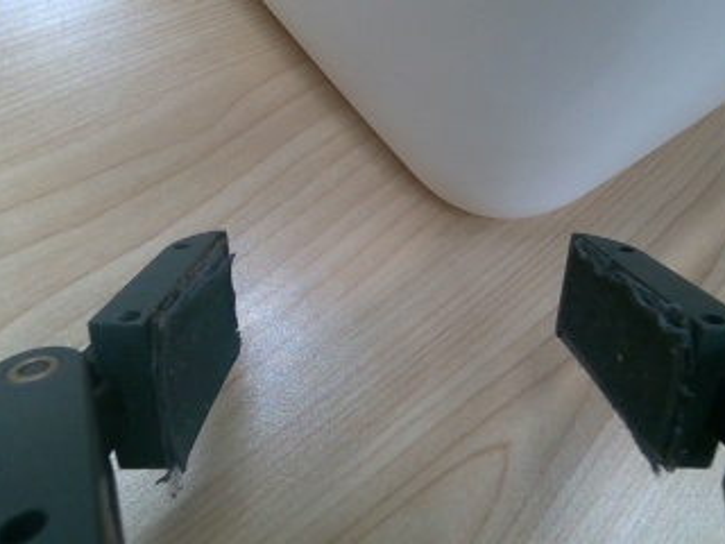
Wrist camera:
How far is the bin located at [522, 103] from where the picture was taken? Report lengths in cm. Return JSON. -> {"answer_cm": 11}
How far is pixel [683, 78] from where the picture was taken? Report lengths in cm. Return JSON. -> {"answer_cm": 11}
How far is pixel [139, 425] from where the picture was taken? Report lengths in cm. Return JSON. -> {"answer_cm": 7}
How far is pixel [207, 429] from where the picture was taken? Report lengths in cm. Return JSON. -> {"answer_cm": 12}
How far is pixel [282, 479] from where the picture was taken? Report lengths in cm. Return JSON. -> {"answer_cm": 11}
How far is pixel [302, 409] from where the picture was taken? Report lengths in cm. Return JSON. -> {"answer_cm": 12}
